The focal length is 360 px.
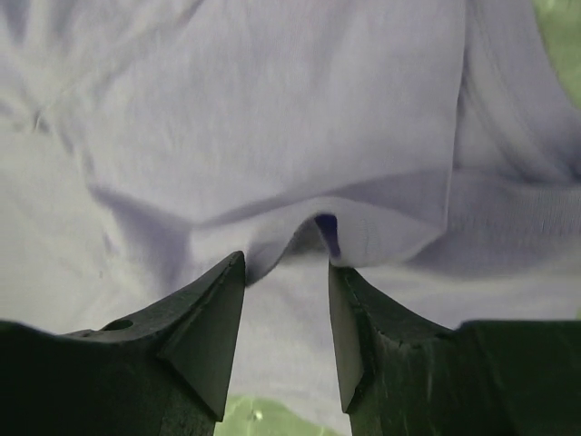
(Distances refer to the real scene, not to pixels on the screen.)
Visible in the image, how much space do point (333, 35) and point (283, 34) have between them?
0.02 metres

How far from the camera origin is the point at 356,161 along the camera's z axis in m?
0.15

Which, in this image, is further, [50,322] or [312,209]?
[50,322]

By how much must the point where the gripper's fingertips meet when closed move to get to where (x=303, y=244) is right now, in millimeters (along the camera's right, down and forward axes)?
(8, -4, 28)

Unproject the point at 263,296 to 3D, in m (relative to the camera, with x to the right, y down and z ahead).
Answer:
(-0.020, 0.046, 0.204)

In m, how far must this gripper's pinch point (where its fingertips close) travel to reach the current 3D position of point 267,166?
0.05

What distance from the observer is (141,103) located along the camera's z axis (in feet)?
0.59

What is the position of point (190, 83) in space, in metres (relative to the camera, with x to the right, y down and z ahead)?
(-0.051, -0.063, 0.168)

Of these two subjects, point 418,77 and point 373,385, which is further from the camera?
point 418,77

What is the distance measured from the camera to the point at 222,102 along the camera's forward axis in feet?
0.55

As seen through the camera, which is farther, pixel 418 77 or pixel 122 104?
pixel 122 104

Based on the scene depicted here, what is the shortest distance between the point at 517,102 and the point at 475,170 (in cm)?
2.8

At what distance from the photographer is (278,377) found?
229 mm

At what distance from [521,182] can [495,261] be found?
0.116 feet

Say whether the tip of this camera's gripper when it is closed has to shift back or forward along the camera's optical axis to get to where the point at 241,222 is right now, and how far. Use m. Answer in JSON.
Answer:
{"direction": "forward", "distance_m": 0.036}

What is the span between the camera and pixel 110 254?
0.768 feet

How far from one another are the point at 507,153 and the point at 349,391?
0.11m

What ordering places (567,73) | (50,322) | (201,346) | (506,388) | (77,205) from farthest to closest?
(50,322) → (77,205) → (567,73) → (201,346) → (506,388)

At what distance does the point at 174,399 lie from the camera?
0.07 meters

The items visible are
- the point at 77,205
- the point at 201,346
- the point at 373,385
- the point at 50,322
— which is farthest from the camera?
the point at 50,322

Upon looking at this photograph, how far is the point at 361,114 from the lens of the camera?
147mm

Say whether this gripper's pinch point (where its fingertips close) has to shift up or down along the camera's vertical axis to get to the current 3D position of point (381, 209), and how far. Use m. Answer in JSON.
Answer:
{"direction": "up", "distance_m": 0.022}

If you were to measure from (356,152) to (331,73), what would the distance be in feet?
0.11

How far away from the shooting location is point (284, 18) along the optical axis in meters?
0.14

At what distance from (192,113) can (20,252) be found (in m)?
0.20

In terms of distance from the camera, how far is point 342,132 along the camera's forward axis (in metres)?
0.15

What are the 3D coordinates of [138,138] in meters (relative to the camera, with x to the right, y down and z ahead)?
(-0.085, -0.042, 0.190)
